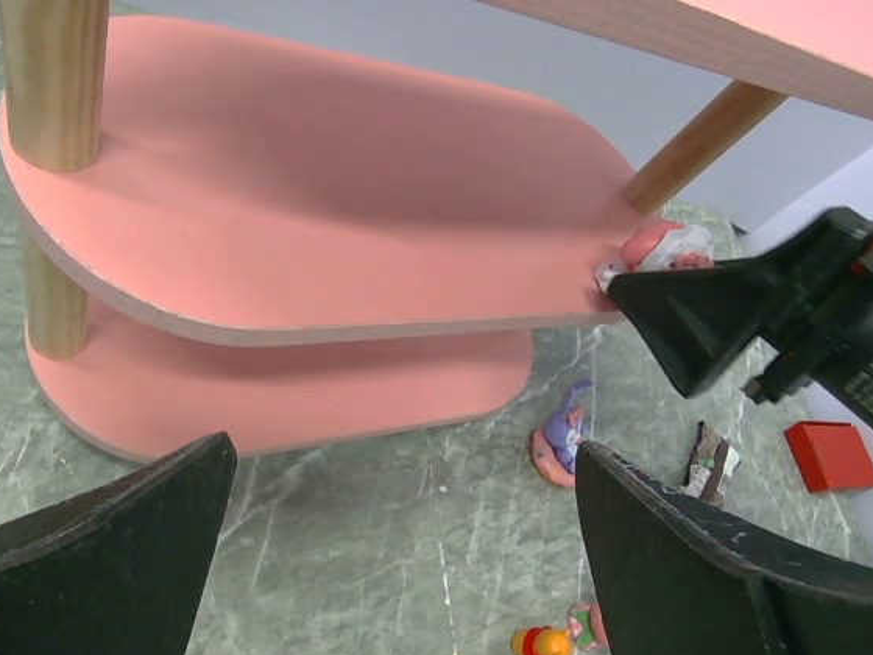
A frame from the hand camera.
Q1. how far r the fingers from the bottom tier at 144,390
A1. 28.6cm

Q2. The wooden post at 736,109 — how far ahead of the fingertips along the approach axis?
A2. 27.5cm

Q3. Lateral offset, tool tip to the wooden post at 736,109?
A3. right 18.9cm

